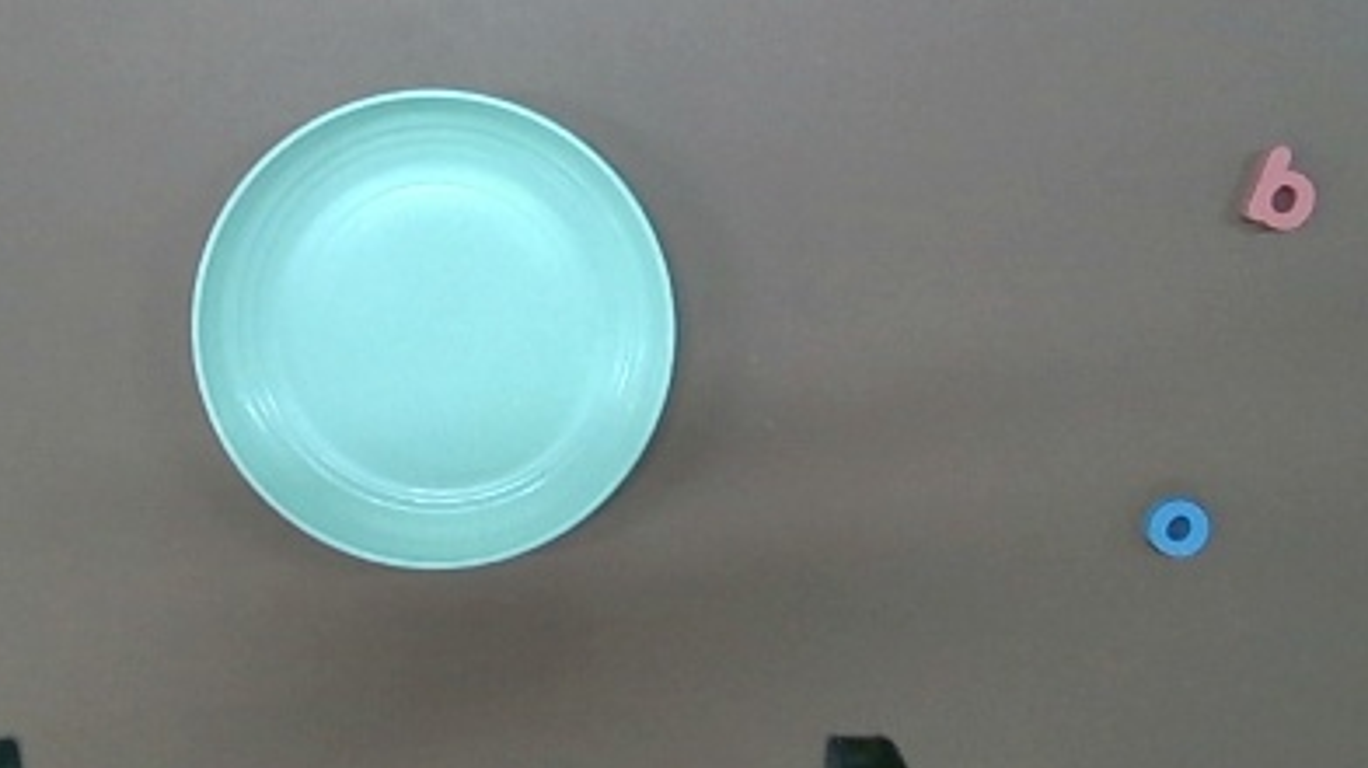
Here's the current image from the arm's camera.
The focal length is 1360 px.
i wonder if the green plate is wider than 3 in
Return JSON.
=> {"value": true}
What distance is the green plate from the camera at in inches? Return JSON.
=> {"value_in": 22.5}
